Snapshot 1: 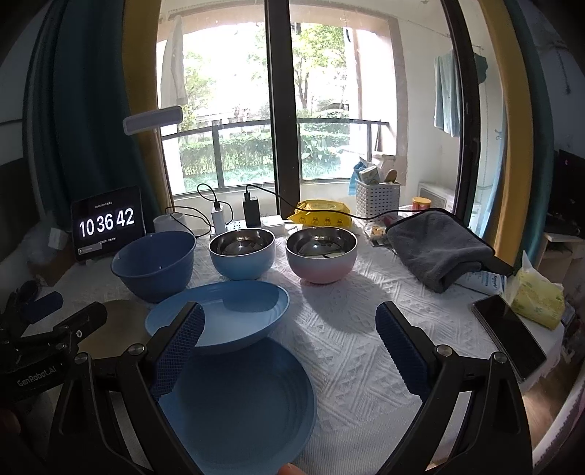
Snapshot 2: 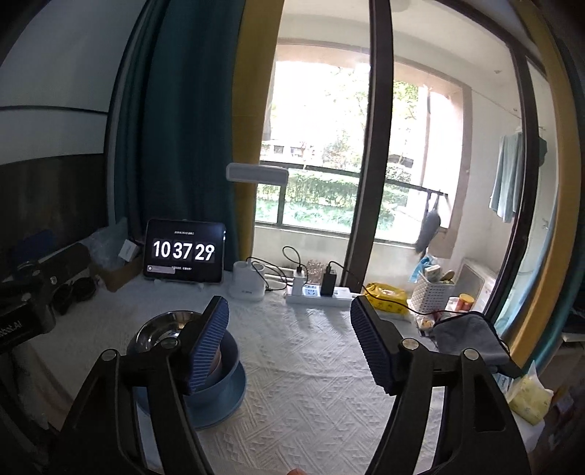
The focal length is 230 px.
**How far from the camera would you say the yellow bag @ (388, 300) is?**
53.7 cm

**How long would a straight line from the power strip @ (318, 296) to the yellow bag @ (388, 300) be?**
19.0 cm

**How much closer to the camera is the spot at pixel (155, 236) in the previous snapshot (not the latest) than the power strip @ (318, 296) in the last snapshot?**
20.9 cm

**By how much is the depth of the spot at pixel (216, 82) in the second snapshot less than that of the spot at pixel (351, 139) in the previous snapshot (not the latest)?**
154.9 cm

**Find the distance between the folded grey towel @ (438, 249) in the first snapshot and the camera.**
36.2 cm

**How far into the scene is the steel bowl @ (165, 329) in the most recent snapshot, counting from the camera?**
27.5 cm

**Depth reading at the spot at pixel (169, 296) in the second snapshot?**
51.7 cm

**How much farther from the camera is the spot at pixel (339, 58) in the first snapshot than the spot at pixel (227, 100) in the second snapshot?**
112.3 cm

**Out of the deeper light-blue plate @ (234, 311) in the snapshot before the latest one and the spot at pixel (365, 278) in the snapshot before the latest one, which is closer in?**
the deeper light-blue plate @ (234, 311) in the snapshot before the latest one

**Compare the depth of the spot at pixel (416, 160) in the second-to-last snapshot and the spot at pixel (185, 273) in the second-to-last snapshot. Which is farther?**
the spot at pixel (416, 160) in the second-to-last snapshot

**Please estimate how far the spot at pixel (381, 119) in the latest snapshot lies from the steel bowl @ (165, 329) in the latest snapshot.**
75.5 cm

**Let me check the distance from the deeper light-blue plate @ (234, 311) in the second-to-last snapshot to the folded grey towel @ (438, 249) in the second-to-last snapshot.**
38.0 cm

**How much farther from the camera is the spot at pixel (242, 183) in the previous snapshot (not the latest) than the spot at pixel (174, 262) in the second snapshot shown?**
147.4 cm

